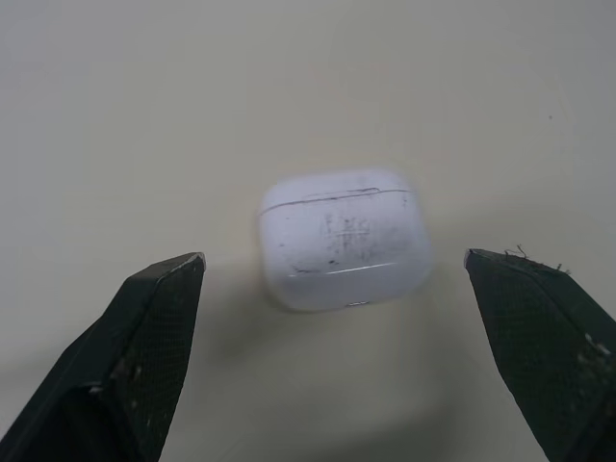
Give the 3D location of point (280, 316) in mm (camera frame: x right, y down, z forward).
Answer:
(-8, 25, 112)

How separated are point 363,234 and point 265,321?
0.126 ft

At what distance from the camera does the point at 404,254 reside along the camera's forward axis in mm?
102

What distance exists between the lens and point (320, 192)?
0.11 metres

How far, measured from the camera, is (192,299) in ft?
0.30

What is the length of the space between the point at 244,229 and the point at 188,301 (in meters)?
0.04

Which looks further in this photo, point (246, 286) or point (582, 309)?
point (246, 286)

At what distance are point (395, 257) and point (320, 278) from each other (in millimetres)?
21

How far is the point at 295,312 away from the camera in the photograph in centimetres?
11.3

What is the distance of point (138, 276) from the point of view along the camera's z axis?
78mm

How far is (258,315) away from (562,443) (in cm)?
7.6

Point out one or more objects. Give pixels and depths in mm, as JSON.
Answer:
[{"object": "earbud case", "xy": [343, 239], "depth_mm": 100}]

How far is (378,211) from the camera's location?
104mm

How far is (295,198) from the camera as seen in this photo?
0.347ft

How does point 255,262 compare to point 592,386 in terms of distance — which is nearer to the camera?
point 592,386

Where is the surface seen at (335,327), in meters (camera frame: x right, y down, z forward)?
(0.008, 0.028, 0.111)

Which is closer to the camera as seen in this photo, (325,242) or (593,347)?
(593,347)

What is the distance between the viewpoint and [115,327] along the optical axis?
6.3 centimetres
